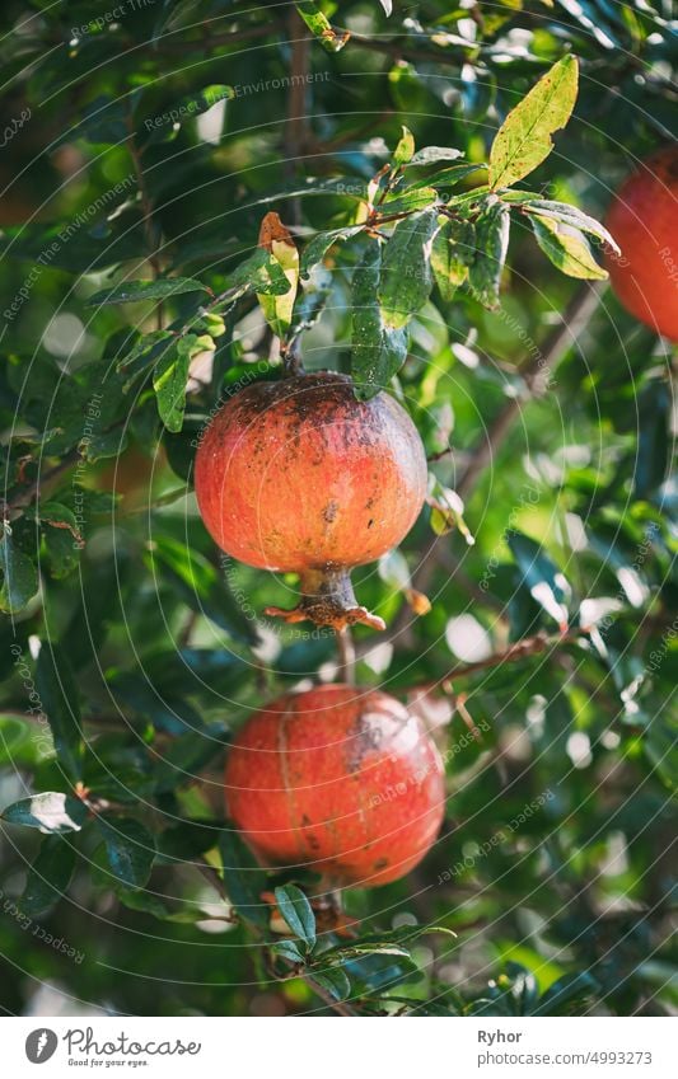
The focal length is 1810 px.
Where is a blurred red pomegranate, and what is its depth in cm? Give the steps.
Position in the image: (337, 784)
Endpoints: (230, 751), (442, 817)
Apparent size = sqrt((442 - 230)^2 + (817 - 751)^2) = 222 px
True size ≈ 9.0 cm
Depth = focal length * true size / apparent size = 1810 * 9.0 / 222 = 73.4 cm
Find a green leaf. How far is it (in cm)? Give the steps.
Position in the image: (373, 331)
Endpoints: (370, 243), (377, 393)
Apparent size = sqrt((377 - 370)^2 + (393 - 243)^2) = 150 px
True size ≈ 5.0 cm
Depth = focal length * true size / apparent size = 1810 * 5.0 / 150 = 60.3 cm
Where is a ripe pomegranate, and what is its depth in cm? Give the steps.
Position in the image: (311, 486)
Endpoints: (267, 384), (377, 628)
Apparent size = sqrt((377 - 267)^2 + (628 - 384)^2) = 268 px
True size ≈ 9.3 cm
Depth = focal length * true size / apparent size = 1810 * 9.3 / 268 = 62.8 cm
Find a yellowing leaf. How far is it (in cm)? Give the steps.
Position in the image: (533, 125)
Endpoints: (492, 190), (575, 57)
Apparent size = sqrt((575 - 492)^2 + (190 - 57)^2) = 157 px
True size ≈ 5.1 cm
Depth = focal length * true size / apparent size = 1810 * 5.1 / 157 = 58.8 cm
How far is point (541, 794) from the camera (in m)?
0.940
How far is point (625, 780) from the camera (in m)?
0.978
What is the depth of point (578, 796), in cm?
94.4
